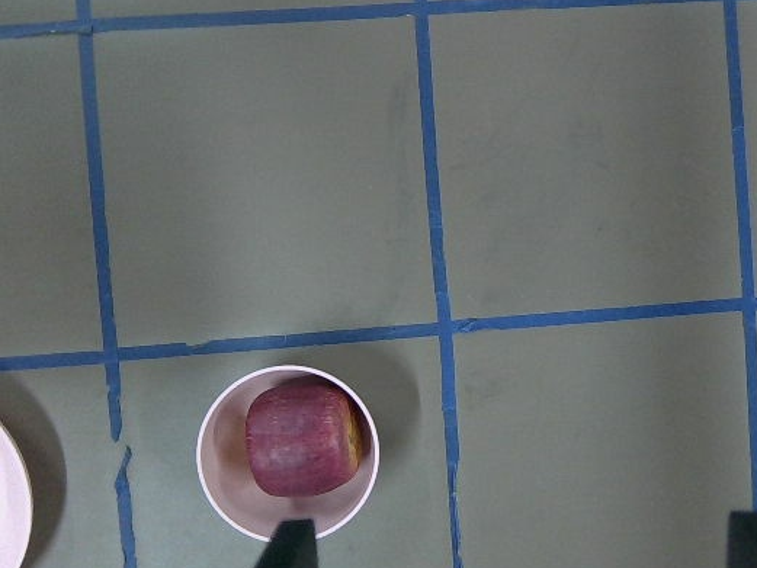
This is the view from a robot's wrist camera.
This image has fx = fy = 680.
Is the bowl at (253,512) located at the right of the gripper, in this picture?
No
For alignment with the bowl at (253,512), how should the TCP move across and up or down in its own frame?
It's 16.5 cm to the left and 13.1 cm down in the gripper's frame.
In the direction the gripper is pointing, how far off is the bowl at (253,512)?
About 29.8 cm, forward only.
